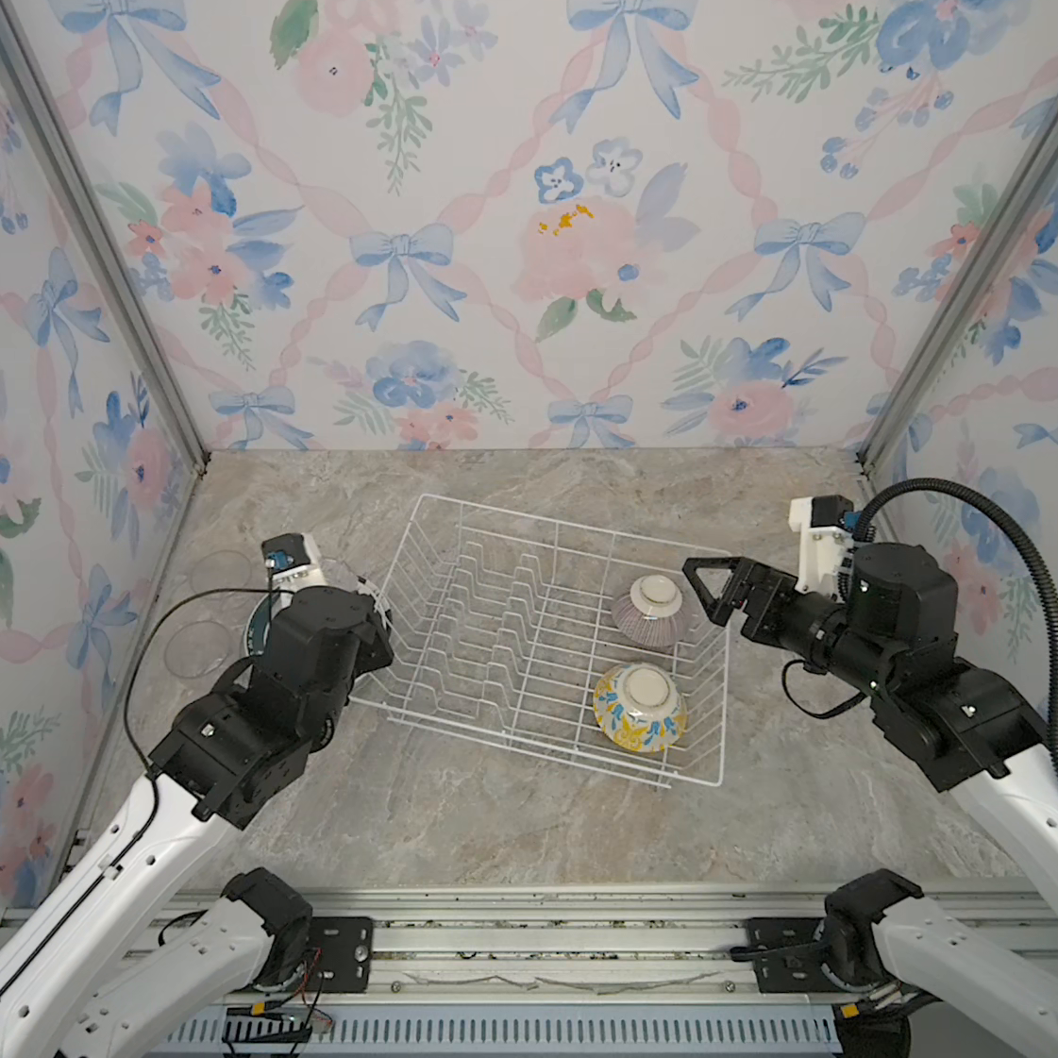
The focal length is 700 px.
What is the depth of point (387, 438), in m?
1.23
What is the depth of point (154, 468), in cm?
114.1
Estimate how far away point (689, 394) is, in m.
1.17
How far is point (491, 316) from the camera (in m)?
1.06
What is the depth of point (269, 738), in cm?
49.1
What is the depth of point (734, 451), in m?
1.24
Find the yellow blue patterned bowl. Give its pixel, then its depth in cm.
(640, 707), 85.5 cm
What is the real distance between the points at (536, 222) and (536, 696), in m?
0.63
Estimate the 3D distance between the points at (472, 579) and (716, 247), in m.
0.58
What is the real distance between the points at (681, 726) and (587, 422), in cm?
55.0
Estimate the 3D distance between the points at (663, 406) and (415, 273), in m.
0.47
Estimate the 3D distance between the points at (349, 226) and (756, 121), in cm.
52.5
